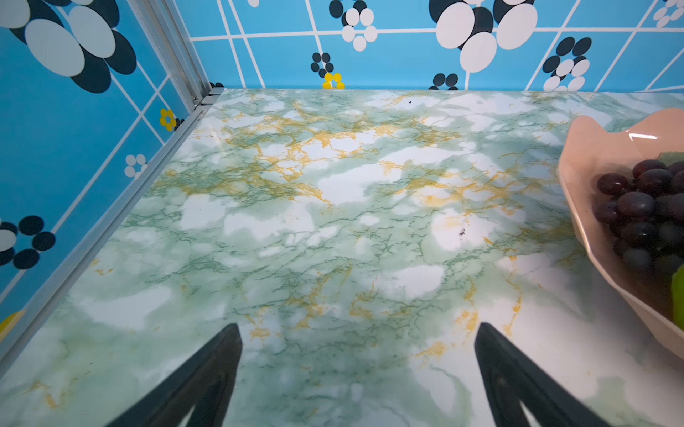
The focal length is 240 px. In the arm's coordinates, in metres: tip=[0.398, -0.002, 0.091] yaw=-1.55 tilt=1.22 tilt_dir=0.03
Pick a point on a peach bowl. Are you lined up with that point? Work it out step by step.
Peach bowl: at (599, 152)
Going straight down, the gripper lands at: (355, 375)
Gap right in the image ≈ 0.223 m
Gap up in the image ≈ 0.149 m
Image right, in the arm's axes = (cos(yaw), sin(yaw)) = (cos(-1.55), sin(-1.55)) = (0.021, -1.000)
Image up, in the arm's axes = (-sin(yaw), cos(yaw)) = (1.000, 0.021)
Move = gap right · image right + gap up · image up = 0.223 · (0.021, -1.000) + 0.149 · (1.000, 0.021) = (0.154, -0.220) m
New position = tip + move = (0.398, -0.002) + (0.154, -0.220) = (0.552, -0.222) m
Distance to move = √(0.154² + (-0.220)²) = 0.269 m
Lined up (within 0.02 m)? 0.269 ≥ 0.02, so no
